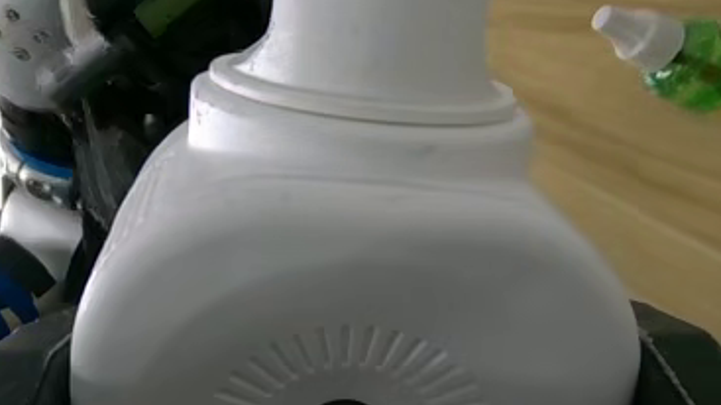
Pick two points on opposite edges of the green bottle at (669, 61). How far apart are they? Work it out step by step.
Actual size ≈ 3.9 cm
Endpoints: (665, 96), (675, 20)
Size in the image = √((675 − 665)² + (96 − 20)²) = 77 px
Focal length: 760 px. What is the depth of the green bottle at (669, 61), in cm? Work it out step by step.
Depth = focal length × actual size ÷ size in the image = 760 × 3.9 ÷ 77 = 38.5 cm
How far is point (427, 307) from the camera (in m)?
0.071
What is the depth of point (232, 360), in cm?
7.2
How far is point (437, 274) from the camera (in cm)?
6.9
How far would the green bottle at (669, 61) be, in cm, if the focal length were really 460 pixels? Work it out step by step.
Depth = focal length × actual size ÷ size in the image = 460 × 3.9 ÷ 77 = 23.3 cm
